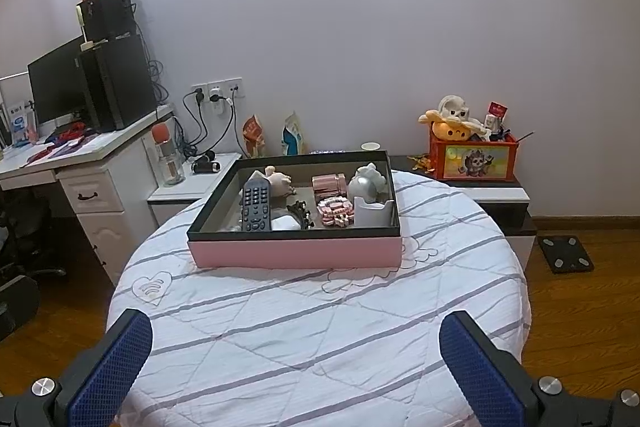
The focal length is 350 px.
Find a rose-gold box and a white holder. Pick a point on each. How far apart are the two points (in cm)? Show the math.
Rose-gold box: at (330, 184), depth ~ 54.4 cm
White holder: at (372, 213), depth ~ 44.8 cm
Gap in the image plane ~ 6.5 cm
Depth gap = 54.4 - 44.8 = 9.6 cm
Distance = sqrt(gap in the image plane**2 + depth gap**2) = sqrt(6.5**2 + 9.6**2) = 11.6 cm
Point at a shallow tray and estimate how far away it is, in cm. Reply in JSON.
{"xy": [294, 252], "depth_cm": 43.7}
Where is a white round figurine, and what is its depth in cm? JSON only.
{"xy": [367, 181], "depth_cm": 53.0}
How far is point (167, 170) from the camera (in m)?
1.37
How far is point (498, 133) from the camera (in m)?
1.13
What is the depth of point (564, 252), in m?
1.26
